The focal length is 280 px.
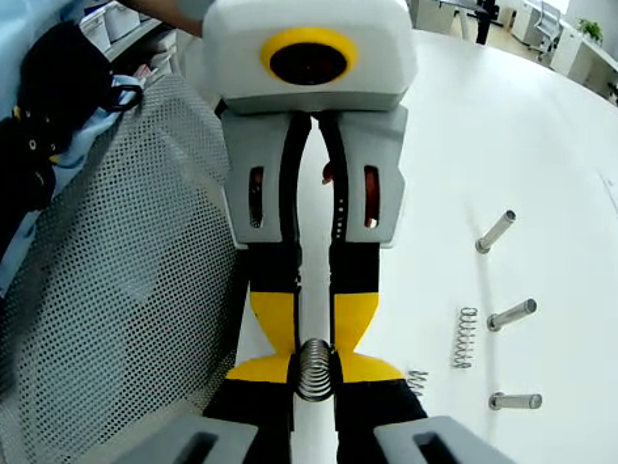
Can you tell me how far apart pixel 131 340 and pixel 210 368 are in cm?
7.8

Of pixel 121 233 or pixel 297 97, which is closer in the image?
pixel 297 97

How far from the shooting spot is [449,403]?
172mm

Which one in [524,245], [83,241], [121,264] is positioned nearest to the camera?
[83,241]

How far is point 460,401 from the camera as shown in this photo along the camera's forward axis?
0.17m

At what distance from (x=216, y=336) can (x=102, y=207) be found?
0.15m

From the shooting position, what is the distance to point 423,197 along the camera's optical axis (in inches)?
10.67

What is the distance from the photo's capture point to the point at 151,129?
18.5 centimetres

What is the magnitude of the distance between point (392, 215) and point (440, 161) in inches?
9.10

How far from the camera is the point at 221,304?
0.24 metres

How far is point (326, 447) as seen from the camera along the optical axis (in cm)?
16.4

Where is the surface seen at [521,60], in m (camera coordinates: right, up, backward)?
(0.598, 0.478, -0.488)

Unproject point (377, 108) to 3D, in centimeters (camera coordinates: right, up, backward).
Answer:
(2.8, 5.1, -10.3)

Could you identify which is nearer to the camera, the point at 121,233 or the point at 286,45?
the point at 286,45

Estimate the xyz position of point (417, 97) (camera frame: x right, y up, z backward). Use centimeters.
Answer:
(16.5, 20.5, -36.3)

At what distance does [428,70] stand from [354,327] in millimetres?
494

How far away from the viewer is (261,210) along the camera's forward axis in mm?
123

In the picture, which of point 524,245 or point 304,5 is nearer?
point 304,5

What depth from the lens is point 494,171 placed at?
28.7 centimetres

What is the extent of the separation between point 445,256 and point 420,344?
0.285 feet

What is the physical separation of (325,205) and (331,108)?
0.551ft

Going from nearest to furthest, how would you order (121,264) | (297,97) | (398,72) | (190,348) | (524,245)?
(398,72) < (297,97) < (121,264) < (190,348) < (524,245)

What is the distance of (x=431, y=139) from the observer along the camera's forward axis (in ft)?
1.03
